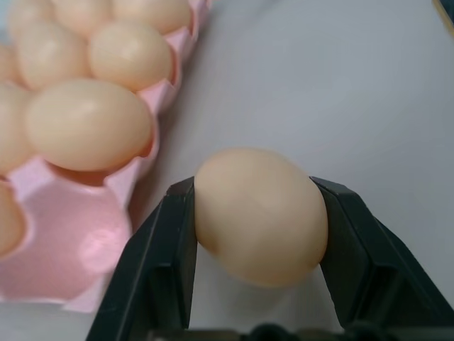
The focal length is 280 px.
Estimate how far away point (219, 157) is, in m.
0.091
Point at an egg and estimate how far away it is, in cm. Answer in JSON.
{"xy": [262, 220], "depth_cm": 7.4}
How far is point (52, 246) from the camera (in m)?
0.113
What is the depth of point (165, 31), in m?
0.153
